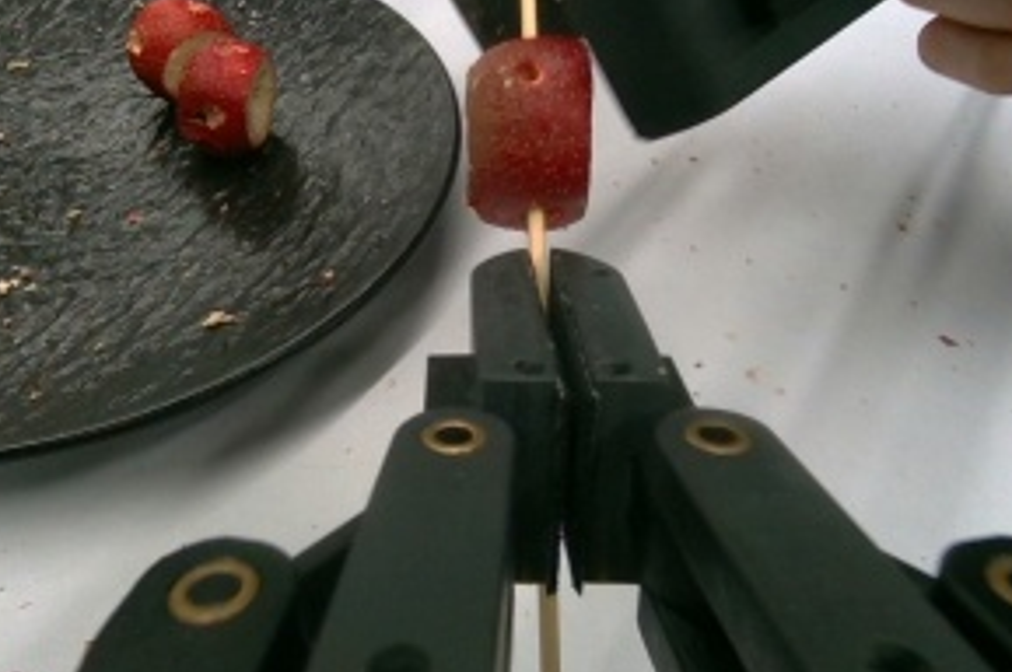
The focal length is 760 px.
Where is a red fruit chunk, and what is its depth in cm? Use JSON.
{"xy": [530, 71], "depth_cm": 9.9}
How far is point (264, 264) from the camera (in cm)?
18.0
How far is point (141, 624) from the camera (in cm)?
5.4
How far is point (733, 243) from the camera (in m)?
0.215
